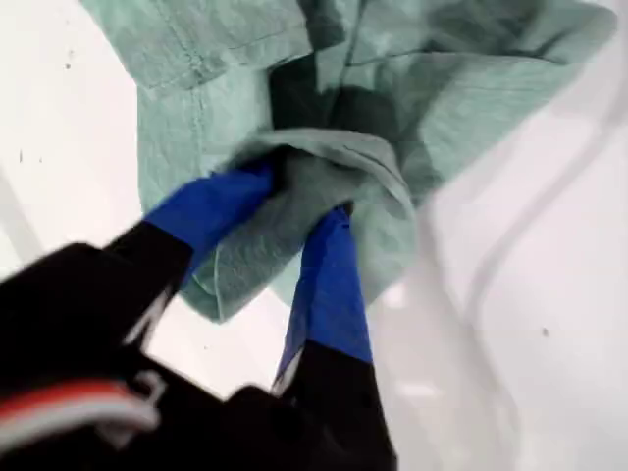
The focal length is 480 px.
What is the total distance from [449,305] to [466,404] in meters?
0.058

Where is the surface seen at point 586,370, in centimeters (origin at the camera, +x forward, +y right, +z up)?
(21.1, 12.0, -5.8)

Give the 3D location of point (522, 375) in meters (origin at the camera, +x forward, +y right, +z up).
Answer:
(0.227, 0.099, -0.065)

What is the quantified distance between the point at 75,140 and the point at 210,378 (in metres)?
0.181

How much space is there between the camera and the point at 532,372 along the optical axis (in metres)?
0.224

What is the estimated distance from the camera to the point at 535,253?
0.208 meters

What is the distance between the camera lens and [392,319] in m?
0.253

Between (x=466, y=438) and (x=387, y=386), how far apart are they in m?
0.048

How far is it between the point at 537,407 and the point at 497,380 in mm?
20

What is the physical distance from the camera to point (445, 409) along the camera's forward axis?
0.258 m

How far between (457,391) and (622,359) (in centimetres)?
7.8

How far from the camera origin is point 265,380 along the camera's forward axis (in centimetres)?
30.4

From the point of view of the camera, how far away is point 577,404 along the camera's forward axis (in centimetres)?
21.6

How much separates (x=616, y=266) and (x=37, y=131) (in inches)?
13.75

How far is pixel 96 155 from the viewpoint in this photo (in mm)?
316

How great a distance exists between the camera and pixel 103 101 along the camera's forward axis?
0.301 m

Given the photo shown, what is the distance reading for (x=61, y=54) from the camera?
0.306 metres

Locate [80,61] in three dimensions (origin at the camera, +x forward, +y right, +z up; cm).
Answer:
(30.1, -14.2, 10.8)

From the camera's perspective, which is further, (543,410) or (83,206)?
(83,206)

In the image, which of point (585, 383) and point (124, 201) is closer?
point (585, 383)
